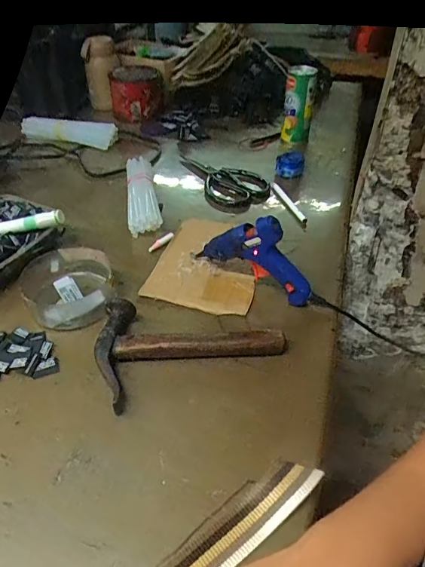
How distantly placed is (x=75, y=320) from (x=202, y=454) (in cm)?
20.3

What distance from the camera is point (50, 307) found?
1.555ft

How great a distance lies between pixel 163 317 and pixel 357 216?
1.015 feet

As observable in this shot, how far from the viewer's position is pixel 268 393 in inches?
16.20

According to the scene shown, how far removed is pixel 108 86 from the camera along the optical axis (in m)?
0.882

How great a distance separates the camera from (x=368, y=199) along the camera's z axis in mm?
532

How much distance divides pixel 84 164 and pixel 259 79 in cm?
39.0

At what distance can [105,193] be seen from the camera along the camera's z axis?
0.664 metres

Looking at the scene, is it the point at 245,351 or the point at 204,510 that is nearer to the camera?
the point at 204,510

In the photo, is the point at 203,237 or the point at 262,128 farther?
the point at 262,128

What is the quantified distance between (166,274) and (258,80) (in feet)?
1.791

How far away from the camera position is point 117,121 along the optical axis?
90.6cm

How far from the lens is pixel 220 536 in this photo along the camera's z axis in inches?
12.31

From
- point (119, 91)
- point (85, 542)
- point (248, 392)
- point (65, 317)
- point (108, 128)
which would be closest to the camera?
point (85, 542)

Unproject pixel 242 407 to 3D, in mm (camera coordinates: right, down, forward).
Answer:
(28, 116, 400)

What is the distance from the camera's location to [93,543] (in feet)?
1.017

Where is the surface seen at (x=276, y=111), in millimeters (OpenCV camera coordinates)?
(129, -348, 869)

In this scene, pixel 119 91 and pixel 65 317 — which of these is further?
pixel 119 91

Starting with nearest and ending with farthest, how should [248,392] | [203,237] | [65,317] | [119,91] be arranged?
[248,392] → [65,317] → [203,237] → [119,91]

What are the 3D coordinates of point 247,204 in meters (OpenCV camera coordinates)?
(0.053, -0.119, 0.648)

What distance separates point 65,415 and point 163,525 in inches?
5.21

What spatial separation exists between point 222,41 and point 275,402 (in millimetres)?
814

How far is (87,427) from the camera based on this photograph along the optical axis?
0.376 m
